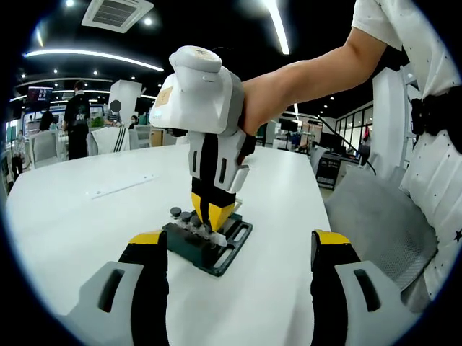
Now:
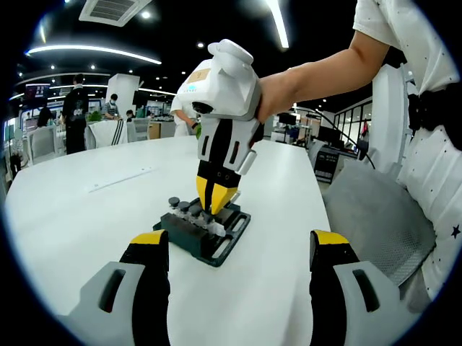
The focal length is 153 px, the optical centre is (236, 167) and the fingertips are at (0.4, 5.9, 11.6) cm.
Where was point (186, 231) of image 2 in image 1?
[188, 241]
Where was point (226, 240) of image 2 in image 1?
[227, 250]
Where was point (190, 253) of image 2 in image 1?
[191, 262]
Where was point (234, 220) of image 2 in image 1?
[236, 230]
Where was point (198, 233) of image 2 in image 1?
[200, 243]
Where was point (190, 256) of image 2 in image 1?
[191, 265]
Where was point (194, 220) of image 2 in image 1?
[196, 230]
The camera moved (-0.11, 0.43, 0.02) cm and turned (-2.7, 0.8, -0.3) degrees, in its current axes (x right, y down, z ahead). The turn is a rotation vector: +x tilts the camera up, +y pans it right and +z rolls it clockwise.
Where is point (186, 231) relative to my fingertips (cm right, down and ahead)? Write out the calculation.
Match in image 1: (188, 241)
Lens distortion: too large to triangulate
Estimated depth ≈ 19.1 cm
Right of the camera ≈ -6.9 cm
Down from the camera ≈ 8.8 cm
From the fingertips = (right, down, depth) - fingertips = (-6.9, 8.8, 19.1) - (0.4, 5.9, 11.6) = (-7.3, 2.9, 7.5) cm
Between the fingers? no
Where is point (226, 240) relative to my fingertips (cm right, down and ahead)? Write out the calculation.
Match in image 1: (227, 250)
Lens distortion: too large to triangulate
Estimated depth ≈ 24.0 cm
Right of the camera ≈ -1.7 cm
Down from the camera ≈ 12.5 cm
From the fingertips = (right, down, depth) - fingertips = (-1.7, 12.5, 24.0) - (0.4, 5.9, 11.6) = (-2.1, 6.6, 12.4) cm
Between the fingers? no
